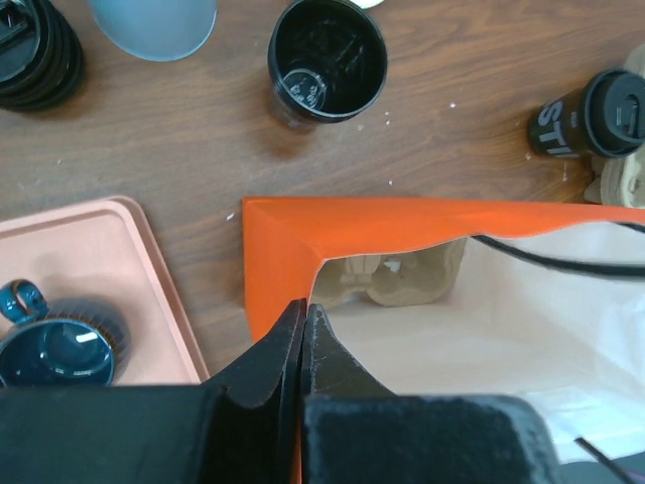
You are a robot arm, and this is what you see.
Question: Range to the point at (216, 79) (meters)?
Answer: approximately 0.368 meters

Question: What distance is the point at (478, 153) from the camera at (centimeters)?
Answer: approximately 45.8 centimeters

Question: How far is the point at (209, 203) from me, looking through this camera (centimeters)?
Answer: approximately 37.3 centimeters

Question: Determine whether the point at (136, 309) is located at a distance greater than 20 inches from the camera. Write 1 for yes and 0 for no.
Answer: 0

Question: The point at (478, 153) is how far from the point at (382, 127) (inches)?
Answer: approximately 4.9 inches

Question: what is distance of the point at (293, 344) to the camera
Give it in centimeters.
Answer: approximately 10.1 centimeters

